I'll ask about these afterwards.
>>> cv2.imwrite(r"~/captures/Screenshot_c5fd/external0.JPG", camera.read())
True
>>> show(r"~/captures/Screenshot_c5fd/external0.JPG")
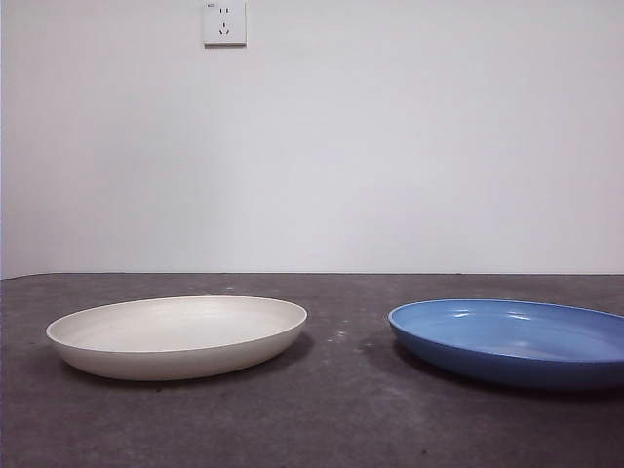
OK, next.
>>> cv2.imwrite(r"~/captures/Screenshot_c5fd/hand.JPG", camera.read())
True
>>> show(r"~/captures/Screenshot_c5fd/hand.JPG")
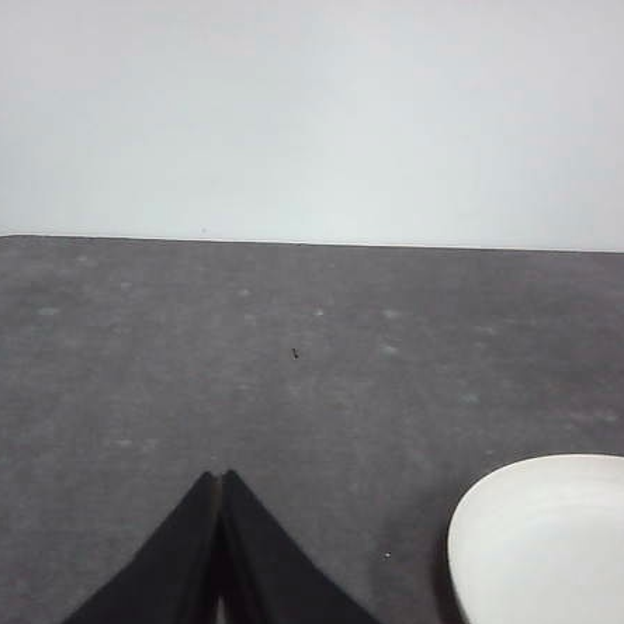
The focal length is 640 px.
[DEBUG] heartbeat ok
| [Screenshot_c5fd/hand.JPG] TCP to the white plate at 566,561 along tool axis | 143 mm |
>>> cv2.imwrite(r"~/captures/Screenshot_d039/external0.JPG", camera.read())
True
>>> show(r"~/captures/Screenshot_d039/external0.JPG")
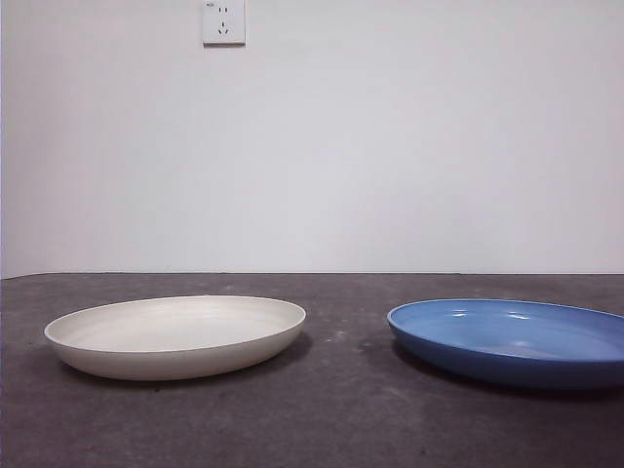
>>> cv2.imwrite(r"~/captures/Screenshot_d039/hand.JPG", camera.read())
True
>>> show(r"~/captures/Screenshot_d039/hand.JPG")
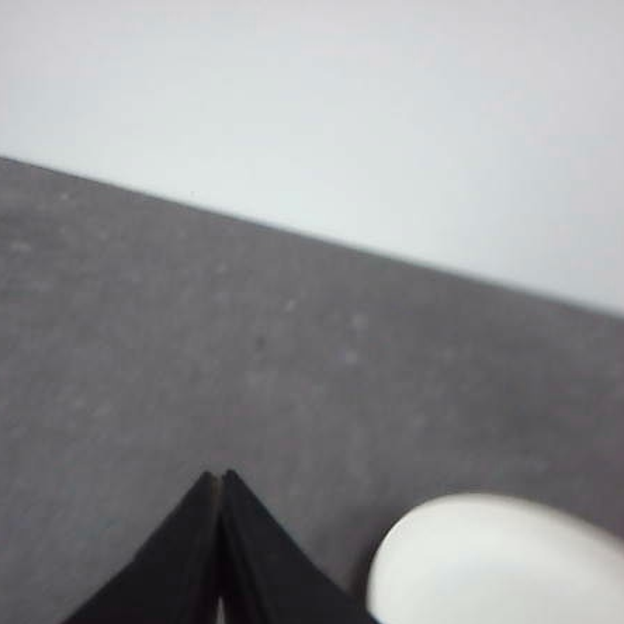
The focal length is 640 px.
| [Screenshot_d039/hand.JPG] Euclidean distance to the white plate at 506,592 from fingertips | 278 mm |
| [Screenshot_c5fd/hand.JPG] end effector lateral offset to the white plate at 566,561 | 163 mm to the right |
